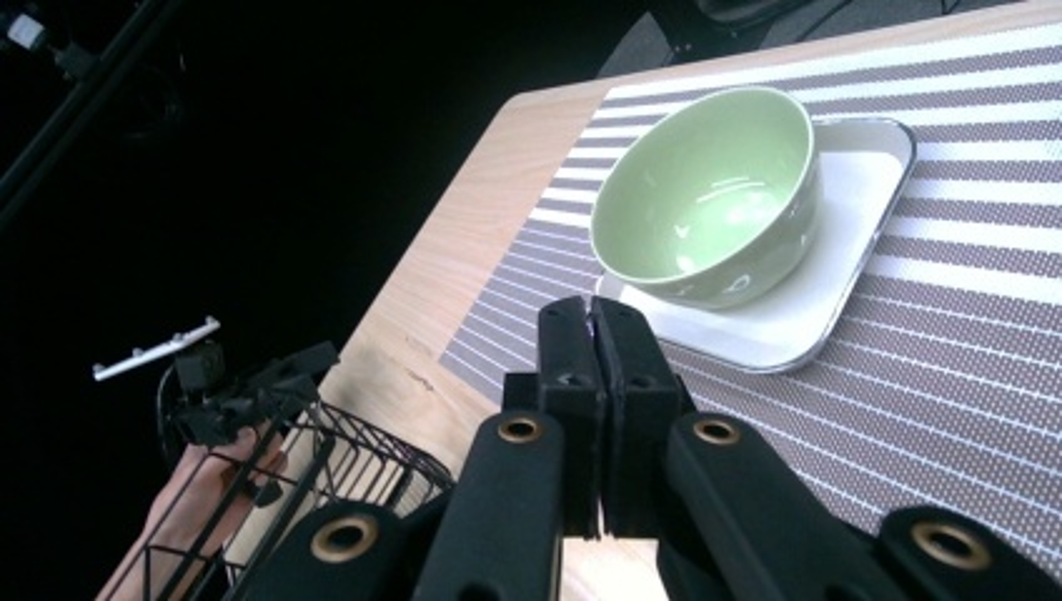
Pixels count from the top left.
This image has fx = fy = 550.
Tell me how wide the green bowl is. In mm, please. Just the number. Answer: 117
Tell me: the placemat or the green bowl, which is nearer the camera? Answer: placemat
